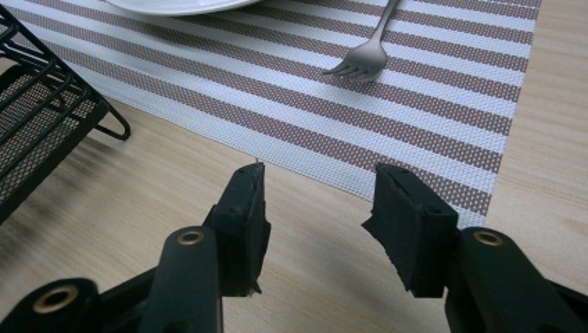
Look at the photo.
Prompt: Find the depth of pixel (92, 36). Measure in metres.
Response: Maybe 0.239 metres.

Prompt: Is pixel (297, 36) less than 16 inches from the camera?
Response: Yep

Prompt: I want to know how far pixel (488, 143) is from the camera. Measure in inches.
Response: Maybe 5.7 inches.

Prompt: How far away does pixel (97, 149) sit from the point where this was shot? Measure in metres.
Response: I'd say 0.181 metres.

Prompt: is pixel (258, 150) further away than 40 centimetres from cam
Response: Nope

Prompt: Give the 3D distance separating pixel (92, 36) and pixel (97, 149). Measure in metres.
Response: I get 0.118 metres.

